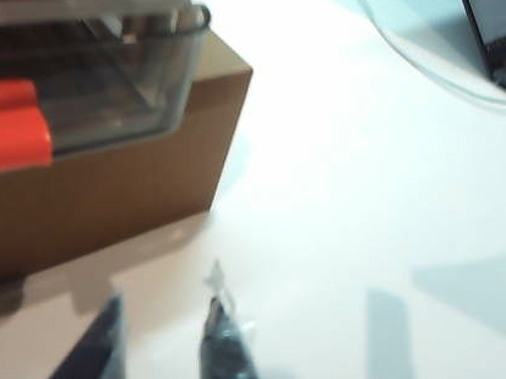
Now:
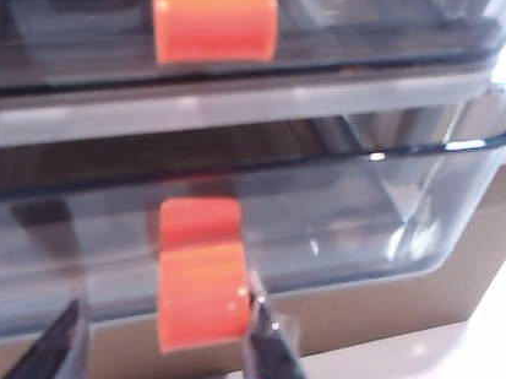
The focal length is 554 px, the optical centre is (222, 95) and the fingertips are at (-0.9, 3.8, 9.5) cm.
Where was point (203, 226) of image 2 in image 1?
[9, 99]
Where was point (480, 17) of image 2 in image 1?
out of view
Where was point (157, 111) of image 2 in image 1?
out of view
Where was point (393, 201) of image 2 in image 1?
[142, 97]
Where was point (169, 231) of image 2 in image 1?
out of view
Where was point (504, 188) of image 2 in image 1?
[216, 95]
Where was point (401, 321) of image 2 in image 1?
[159, 212]
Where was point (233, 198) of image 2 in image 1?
[28, 81]
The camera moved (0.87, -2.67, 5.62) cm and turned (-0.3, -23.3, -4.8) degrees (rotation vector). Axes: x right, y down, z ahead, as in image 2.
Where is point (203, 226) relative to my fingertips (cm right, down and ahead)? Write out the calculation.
Match in image 1: (9, 99)
Lens distortion: small
Corrected for the turn = (9, 99) rotated by (0.3, 23.3, 4.8) degrees = (244, 88)
Parallax in y = 88 - 226 = -138 px
Pixels from centre = 88 - 95 = -7 px
Depth = (focal length * move down - pixels from centre * move ahead) / parallax = (554 * (-2.67) - (-7) * 5.62) / (-138) = (-1479.18 - (-39.34)) / (-138) = -1439.84 / (-138) = 10.4 cm
Right of the camera = (x - centre x) * depth / focal length = (203 - 222) * 10.4 / 554 = -0.4 cm
Down from the camera = (y - centre y) * depth / focal length = (226 - 95) * 10.4 / 554 = 2.5 cm
From the fingertips = (right, down, depth) - fingertips = (-0.4, 2.5, 10.4) - (-0.9, 3.8, 9.5) = (0.5, -1.3, 0.9) cm
Would the fingertips close on that exact spot? maybe
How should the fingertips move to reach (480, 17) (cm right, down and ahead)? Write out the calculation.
Match in image 1: out of view, so can't triangulate
Depth ≈ 11.2 cm
Right of the camera = (x - centre x) * depth / focal length = (480 - 222) * 11.2 / 554 = 5.2 cm
Down from the camera = (y - centre y) * depth / focal length = (17 - 95) * 11.2 / 554 = -1.6 cm
From the fingertips = (right, down, depth) - fingertips = (5.2, -1.6, 11.2) - (-0.9, 3.8, 9.5) = (6.1, -5.4, 1.7) cm
Would the fingertips close on that exact spot? no
